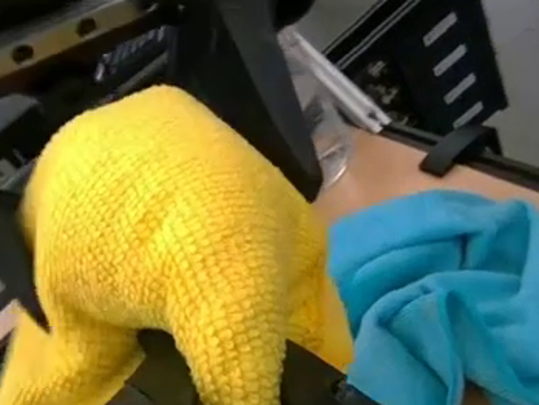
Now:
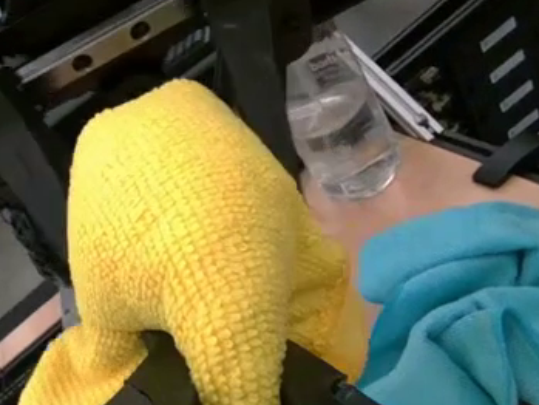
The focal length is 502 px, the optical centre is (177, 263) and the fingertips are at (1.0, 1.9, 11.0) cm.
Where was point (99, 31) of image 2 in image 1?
[37, 25]
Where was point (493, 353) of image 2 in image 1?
[440, 335]
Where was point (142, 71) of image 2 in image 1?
[76, 74]
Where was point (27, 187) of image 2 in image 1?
out of view
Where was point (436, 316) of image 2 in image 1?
[386, 302]
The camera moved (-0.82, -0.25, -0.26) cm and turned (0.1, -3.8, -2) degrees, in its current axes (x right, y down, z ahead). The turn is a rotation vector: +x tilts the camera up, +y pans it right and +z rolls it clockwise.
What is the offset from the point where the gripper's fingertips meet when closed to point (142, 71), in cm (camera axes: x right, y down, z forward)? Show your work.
In image 1: (76, 74)
Lens distortion: small
Without the rotation = (76, 74) rotated by (-0.1, 3.8, 2) degrees = (117, 74)
Parallax in x = 117 - 142 = -25 px
Pixels from centre = 117 - 177 = -60 px
Depth = (focal length × move right - pixels from centre × move ahead) / parallax = (502 × (-0.82) - (-60) × (-0.26)) / (-25) = (-411.64 - 15.6) / (-25) = -427.24 / (-25) = 17.1 cm
Right of the camera = (x - centre x) × depth / focal length = (142 - 177) × 17.1 / 502 = -1.2 cm
Down from the camera = (y - centre y) × depth / focal length = (71 - 263) × 17.1 / 502 = -6.5 cm
Offset = (right, down, depth) - fingertips = (-1.2, -6.5, 17.1) - (1.0, 1.9, 11.0) = (-2.2, -8.4, 6.1) cm
Is that point where the fingertips would close? no
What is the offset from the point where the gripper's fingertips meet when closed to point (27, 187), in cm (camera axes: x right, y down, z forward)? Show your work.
In image 1: out of view, so can't triangulate
Depth ≈ 13.3 cm
Right of the camera = (x - centre x) × depth / focal length = (27 - 177) × 13.3 / 502 = -4.0 cm
Down from the camera = (y - centre y) × depth / focal length = (187 - 263) × 13.3 / 502 = -2.0 cm
Offset = (right, down, depth) - fingertips = (-4.0, -2.0, 13.3) - (1.0, 1.9, 11.0) = (-5.0, -3.9, 2.3) cm
Is that point where the fingertips would close? no
